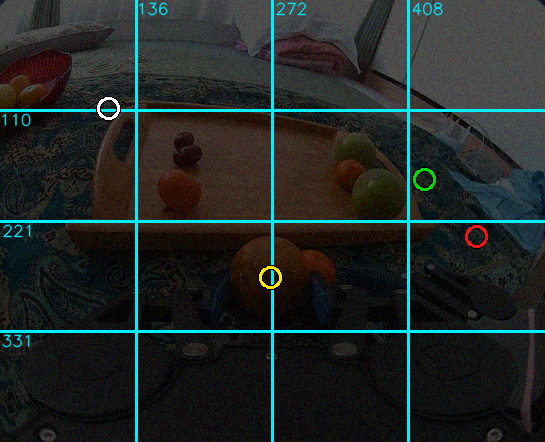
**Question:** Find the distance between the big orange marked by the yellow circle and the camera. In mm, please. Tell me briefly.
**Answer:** 130 mm.

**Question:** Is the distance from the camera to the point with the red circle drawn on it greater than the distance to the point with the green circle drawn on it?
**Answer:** No

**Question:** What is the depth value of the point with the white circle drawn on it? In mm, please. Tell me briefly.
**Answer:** It's roughly 319 mm from the lens.

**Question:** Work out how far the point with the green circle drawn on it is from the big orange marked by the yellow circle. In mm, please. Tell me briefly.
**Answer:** About 457 mm.

